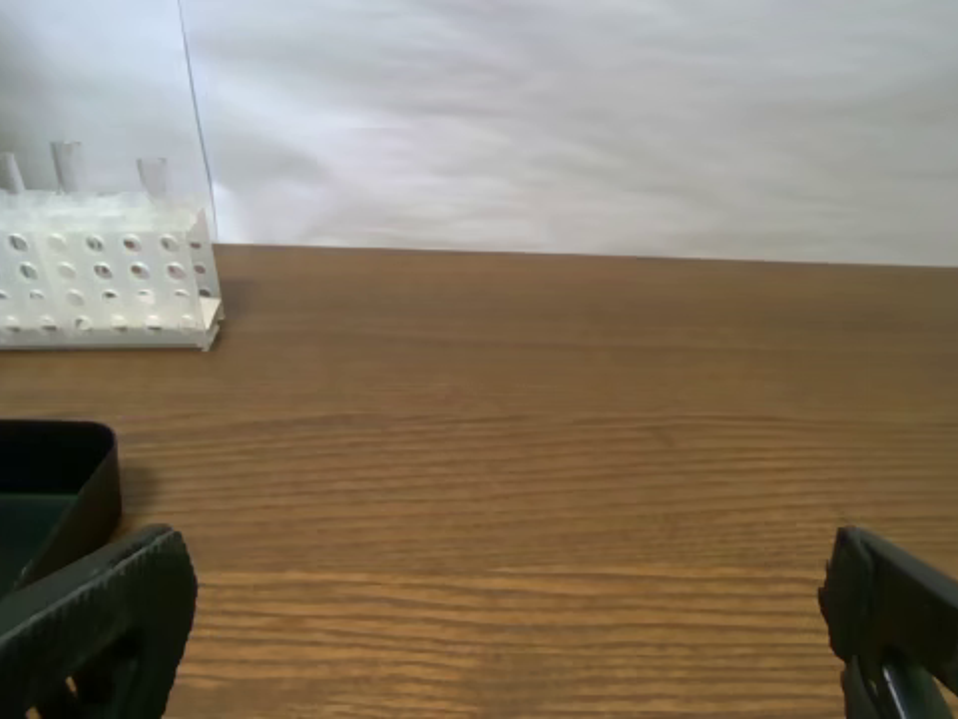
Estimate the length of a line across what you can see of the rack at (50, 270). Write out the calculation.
Real size ≈ 10.1 cm
Edges: (43, 193), (46, 346)
Size in the image = sqrt((46 - 43)^2 + (346 - 193)^2) = 153 px
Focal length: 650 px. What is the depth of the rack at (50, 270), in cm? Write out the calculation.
Depth = focal length * real size / size in the image = 650 * 10.1 / 153 = 42.9 cm
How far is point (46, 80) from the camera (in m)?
0.521
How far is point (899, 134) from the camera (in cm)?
59.1
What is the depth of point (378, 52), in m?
0.527
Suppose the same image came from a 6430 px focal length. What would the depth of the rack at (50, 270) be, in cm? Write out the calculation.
Depth = focal length * real size / size in the image = 6430 * 10.1 / 153 = 424.5 cm
